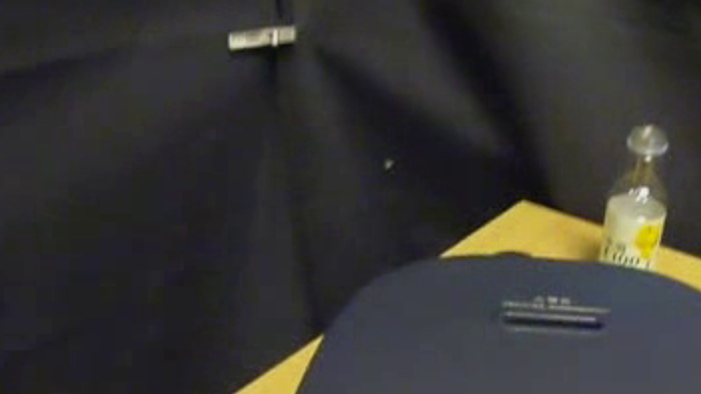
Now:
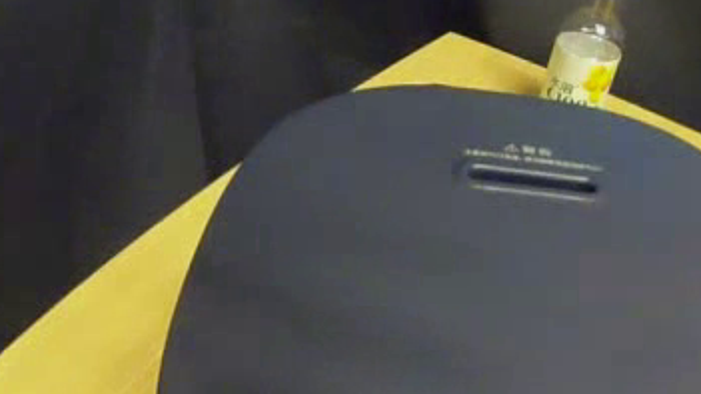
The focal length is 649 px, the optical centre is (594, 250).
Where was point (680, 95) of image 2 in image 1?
out of view
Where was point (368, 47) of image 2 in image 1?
[450, 216]
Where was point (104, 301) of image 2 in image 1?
out of view
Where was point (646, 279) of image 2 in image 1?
[633, 392]
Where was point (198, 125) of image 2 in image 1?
[303, 285]
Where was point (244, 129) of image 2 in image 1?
[346, 289]
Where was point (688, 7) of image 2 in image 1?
out of view
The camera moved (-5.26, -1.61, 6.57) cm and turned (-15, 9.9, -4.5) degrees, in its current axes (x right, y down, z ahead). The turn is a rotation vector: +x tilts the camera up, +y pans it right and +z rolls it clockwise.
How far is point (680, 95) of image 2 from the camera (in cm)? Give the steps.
In image 1: out of view, so can't triangulate
Depth: about 76.4 cm
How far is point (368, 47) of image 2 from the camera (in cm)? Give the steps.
In image 1: (450, 216)
Lens distortion: too large to triangulate
Depth: about 82.0 cm
